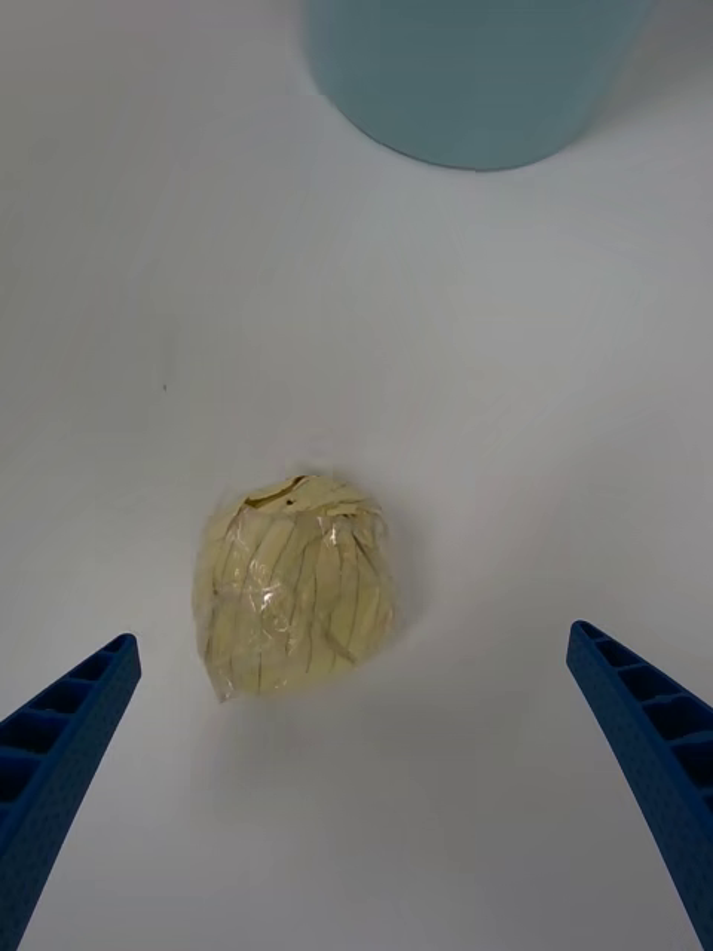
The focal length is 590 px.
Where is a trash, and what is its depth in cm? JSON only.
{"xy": [297, 583], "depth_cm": 15.3}
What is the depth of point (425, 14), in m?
0.199
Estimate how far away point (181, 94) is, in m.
0.258
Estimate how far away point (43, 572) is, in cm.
20.7
